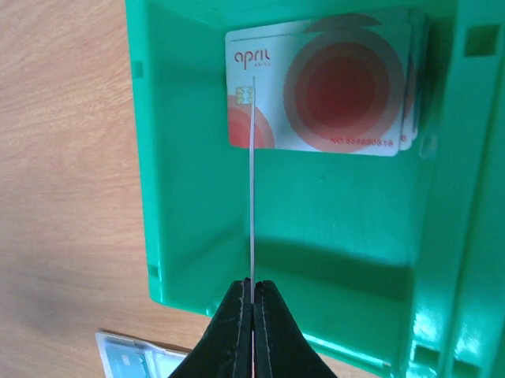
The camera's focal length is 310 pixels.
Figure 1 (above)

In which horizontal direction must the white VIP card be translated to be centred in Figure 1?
left
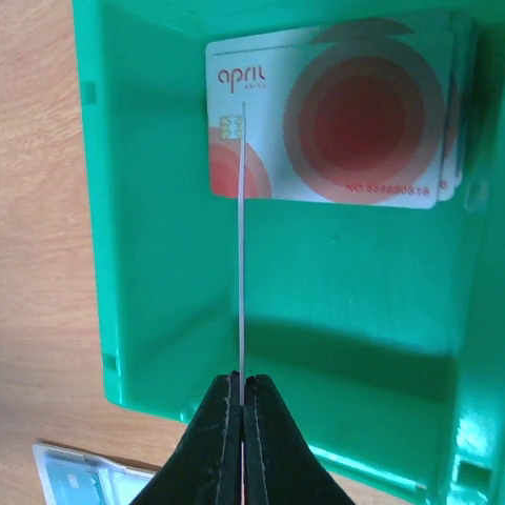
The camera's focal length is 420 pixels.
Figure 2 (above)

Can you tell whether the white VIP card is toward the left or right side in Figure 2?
right
